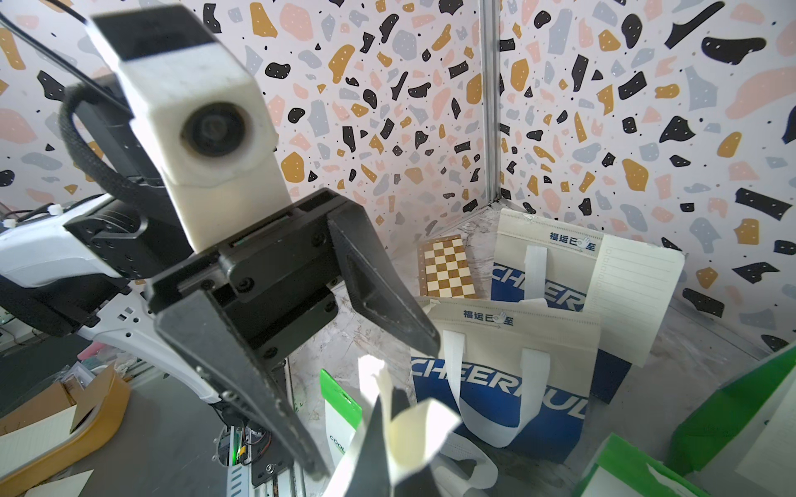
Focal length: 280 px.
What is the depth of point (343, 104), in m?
0.64
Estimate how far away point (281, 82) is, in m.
0.57
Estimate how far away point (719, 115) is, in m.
0.39
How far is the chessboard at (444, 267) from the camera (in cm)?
67.4
